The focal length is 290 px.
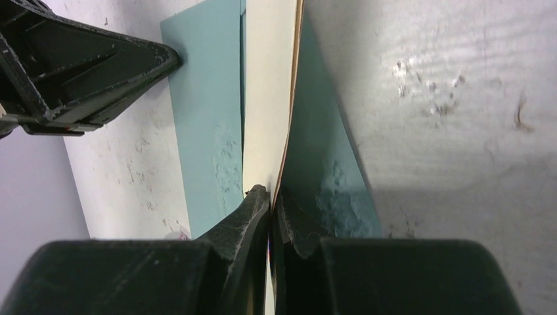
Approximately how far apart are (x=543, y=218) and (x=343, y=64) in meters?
0.079

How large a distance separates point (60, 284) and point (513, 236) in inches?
4.30

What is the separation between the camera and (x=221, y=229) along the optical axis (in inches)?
3.40

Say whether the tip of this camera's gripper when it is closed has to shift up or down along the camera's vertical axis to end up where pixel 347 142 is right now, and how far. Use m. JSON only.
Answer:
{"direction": "up", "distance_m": 0.024}

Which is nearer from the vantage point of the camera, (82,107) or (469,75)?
(469,75)

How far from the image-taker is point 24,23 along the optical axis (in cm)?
16.8

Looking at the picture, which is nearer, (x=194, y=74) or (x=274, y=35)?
(x=274, y=35)

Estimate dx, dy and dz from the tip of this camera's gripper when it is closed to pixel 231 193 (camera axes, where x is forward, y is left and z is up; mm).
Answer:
(38, 26, -6)

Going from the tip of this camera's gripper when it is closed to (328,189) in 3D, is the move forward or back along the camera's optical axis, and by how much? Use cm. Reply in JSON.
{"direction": "back", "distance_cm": 1.9}

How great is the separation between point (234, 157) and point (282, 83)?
0.206ft

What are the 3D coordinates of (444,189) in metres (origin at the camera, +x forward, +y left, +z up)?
(0.095, -0.056, -0.011)

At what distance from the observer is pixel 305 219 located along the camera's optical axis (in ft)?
0.313

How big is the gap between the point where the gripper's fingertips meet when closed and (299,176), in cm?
1.8

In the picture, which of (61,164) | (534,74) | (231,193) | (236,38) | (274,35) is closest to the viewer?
(534,74)

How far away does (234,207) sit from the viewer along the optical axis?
0.618 feet

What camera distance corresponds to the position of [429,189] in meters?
0.099

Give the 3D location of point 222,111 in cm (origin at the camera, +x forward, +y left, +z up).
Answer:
(17.4, 3.3, 2.8)

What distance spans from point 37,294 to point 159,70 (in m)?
0.175

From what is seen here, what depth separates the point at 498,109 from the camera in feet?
0.264

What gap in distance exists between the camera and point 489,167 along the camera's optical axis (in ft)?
0.279

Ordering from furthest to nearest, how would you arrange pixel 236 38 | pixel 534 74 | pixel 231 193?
pixel 231 193 → pixel 236 38 → pixel 534 74

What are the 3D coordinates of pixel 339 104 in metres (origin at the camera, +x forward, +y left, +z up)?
(0.117, -0.026, 0.022)

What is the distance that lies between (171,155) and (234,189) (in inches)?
3.51

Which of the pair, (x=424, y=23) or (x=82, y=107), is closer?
(x=424, y=23)

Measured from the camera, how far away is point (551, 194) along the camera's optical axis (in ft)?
0.251

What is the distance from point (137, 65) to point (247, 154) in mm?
92

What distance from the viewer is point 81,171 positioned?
0.564m
